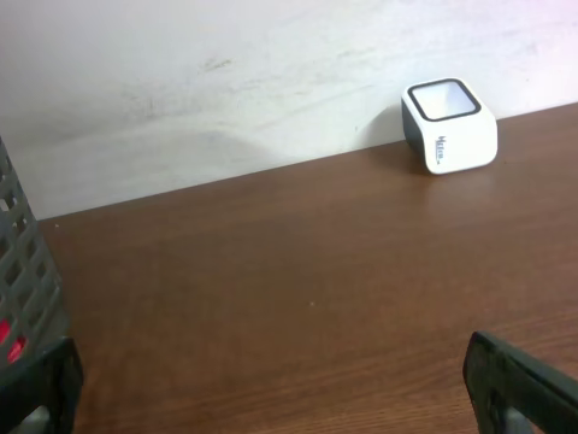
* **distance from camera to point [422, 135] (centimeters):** 49.1
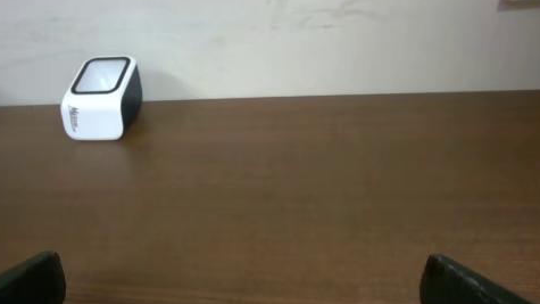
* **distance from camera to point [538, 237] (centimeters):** 34.0
